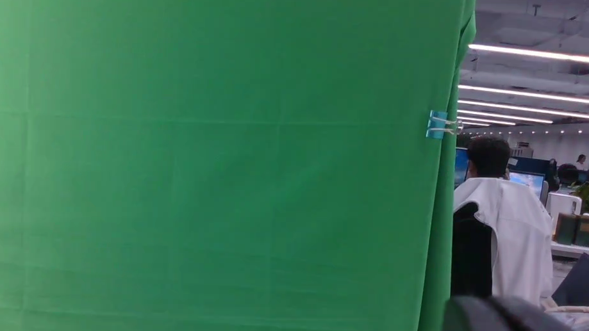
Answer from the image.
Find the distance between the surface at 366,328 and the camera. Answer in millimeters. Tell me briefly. Maybe 732 millimetres.
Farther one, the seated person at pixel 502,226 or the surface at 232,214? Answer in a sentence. That's the seated person at pixel 502,226.
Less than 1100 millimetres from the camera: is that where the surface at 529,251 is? Nope.
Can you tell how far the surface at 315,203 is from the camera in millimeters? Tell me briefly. 724 millimetres, roughly.
